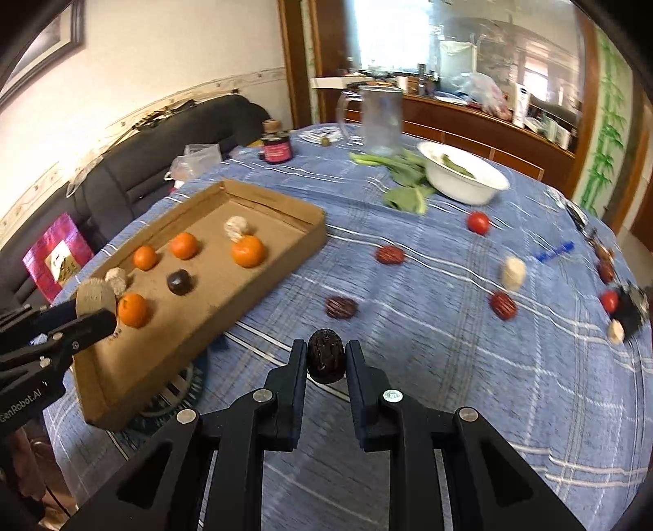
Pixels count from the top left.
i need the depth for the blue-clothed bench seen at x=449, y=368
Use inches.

6.7

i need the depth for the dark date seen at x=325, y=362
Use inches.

4.6

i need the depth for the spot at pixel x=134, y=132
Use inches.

32.0

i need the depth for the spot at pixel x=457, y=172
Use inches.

10.6

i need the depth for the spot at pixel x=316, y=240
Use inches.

10.0

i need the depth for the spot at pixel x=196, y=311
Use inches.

8.7

